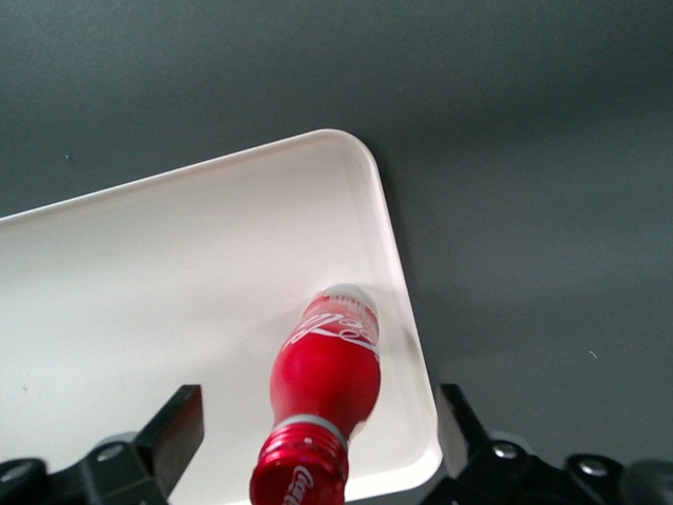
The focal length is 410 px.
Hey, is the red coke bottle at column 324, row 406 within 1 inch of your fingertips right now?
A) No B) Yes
B)
